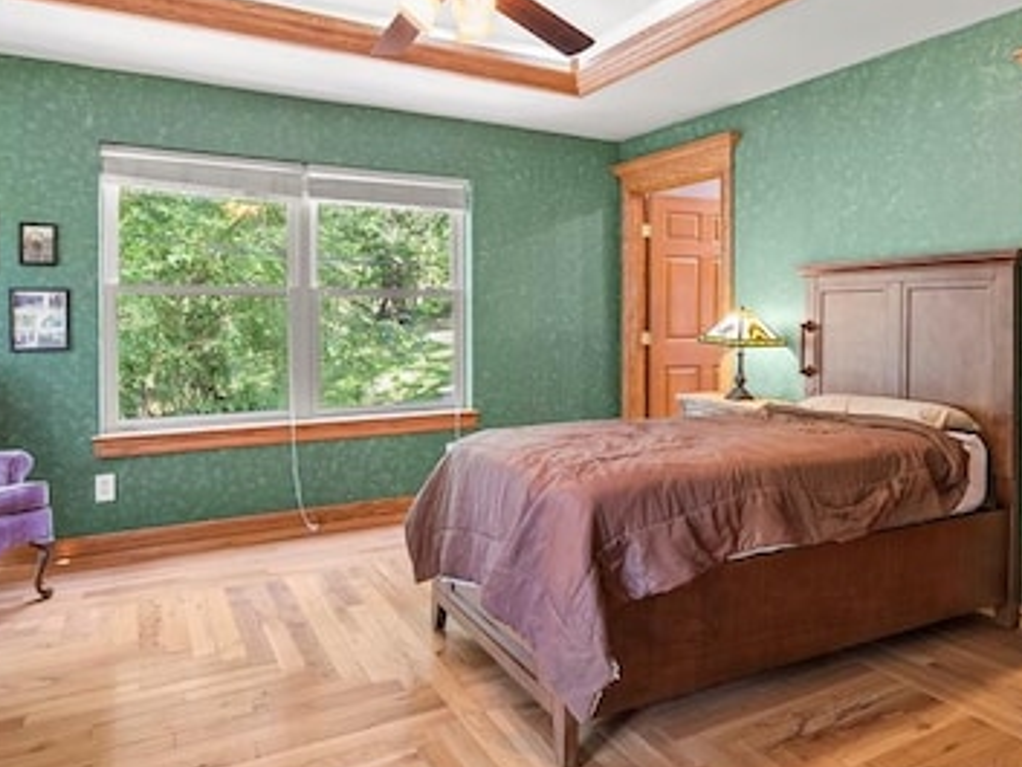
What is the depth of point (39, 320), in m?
3.738
